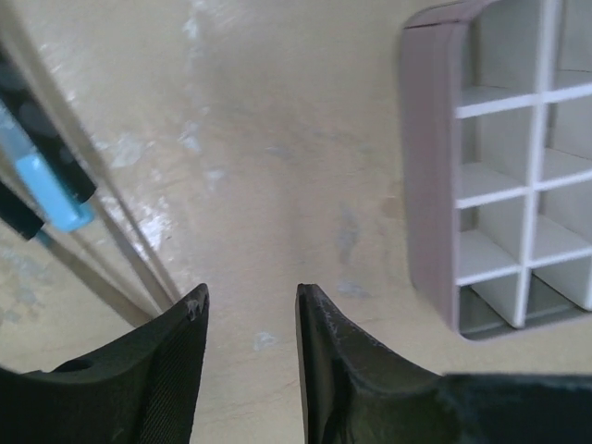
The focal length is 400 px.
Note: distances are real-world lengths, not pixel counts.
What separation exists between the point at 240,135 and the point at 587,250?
205 millimetres

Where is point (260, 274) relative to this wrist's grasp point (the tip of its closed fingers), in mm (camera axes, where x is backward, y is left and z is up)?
(-109, 10, -7)

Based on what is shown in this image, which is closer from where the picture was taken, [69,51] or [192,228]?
[69,51]

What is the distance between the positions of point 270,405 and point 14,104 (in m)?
0.256

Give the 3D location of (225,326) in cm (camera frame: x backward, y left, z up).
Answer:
(-26.8, 4.8, -7.1)

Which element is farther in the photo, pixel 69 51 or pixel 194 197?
pixel 194 197

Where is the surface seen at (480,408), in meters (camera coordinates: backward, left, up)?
(-0.034, -0.016, -0.016)

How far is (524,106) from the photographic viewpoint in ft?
0.623

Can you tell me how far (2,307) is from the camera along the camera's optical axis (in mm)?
237

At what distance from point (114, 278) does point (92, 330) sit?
0.042 metres

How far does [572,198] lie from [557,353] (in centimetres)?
16.6

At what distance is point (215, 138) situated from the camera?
0.721 feet

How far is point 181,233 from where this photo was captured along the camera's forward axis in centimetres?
23.8

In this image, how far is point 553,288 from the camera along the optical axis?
26.3cm

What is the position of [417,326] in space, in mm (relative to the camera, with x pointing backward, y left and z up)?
(-295, -89, -77)

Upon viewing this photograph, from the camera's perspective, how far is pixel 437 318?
294 millimetres

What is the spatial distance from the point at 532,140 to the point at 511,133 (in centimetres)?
1.3

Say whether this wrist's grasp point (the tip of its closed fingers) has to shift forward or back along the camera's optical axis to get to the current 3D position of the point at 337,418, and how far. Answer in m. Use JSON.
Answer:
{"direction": "back", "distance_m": 0.074}

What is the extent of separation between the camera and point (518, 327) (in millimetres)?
237

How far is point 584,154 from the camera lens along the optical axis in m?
0.218

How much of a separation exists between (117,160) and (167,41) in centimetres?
6.9

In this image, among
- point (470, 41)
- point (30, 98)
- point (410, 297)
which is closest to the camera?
point (30, 98)

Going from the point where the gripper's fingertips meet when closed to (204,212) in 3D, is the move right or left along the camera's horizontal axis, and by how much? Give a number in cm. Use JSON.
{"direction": "left", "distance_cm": 4.1}

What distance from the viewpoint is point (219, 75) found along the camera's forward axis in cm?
20.8

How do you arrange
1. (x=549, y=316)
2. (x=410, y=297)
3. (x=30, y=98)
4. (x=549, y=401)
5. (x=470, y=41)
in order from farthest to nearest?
1. (x=410, y=297)
2. (x=549, y=316)
3. (x=470, y=41)
4. (x=30, y=98)
5. (x=549, y=401)

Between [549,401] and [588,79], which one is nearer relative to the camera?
[549,401]

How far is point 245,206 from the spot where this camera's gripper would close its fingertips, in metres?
0.098
